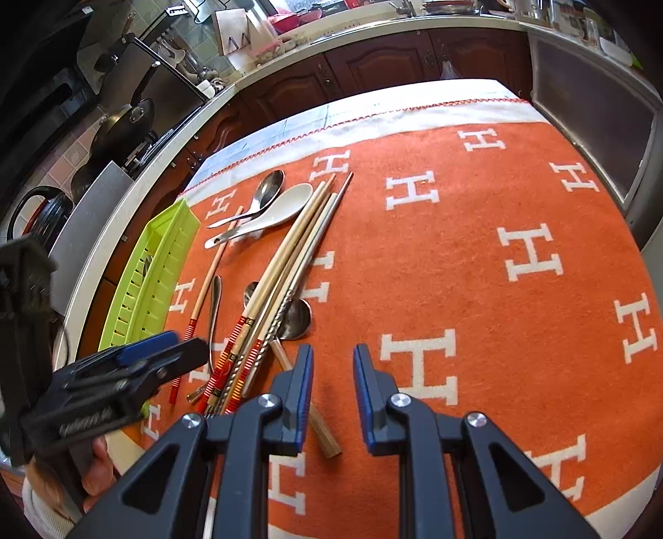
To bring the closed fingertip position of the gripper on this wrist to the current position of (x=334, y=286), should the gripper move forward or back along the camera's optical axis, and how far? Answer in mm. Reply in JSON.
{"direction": "forward", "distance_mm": 56}

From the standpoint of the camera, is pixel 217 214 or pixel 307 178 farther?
pixel 217 214

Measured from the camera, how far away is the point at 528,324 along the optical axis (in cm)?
11.7

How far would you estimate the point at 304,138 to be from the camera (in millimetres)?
330

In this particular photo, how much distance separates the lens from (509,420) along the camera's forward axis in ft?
0.321

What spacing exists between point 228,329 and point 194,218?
0.676 ft

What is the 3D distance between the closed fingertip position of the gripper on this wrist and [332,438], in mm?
53

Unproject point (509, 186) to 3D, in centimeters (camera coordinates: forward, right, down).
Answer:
(16.4, 15.0, -8.4)

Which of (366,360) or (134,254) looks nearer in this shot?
(366,360)

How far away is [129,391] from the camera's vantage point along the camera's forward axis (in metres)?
0.083

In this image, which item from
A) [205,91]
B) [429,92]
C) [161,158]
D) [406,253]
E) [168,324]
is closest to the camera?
[406,253]

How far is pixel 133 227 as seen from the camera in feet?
1.324

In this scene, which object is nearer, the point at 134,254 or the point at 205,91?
the point at 134,254

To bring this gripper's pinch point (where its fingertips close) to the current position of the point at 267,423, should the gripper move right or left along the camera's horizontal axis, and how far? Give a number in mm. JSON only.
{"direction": "left", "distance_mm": 22}

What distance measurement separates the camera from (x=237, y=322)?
0.207 metres

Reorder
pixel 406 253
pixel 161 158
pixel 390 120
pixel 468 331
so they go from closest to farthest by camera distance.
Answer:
pixel 468 331
pixel 406 253
pixel 390 120
pixel 161 158

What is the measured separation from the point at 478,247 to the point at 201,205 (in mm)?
393

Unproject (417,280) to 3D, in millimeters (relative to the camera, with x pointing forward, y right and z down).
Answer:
(162, 57, -3)

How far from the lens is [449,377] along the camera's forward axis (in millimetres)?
125

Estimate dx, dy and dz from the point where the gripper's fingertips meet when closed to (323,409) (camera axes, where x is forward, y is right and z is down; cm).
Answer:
(1.5, -0.7, 4.0)

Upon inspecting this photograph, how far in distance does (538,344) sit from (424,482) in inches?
4.69

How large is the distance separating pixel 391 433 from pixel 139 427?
296mm

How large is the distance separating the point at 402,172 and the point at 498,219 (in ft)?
0.338

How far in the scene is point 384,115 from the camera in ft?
0.938

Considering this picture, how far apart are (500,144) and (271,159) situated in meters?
0.304

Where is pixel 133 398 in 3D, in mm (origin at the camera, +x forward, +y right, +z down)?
(83, -94, 53)

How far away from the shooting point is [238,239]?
0.265 metres
